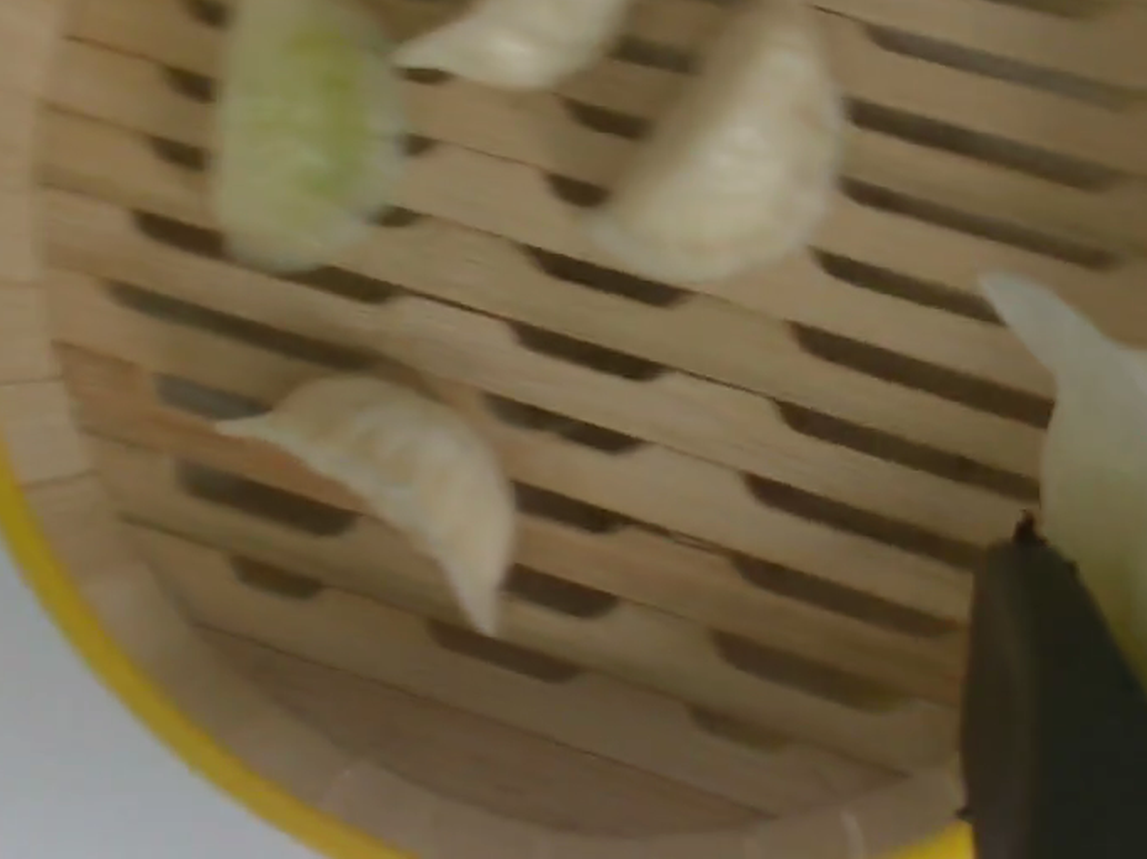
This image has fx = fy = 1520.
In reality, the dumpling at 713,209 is 0.048 meters wide.
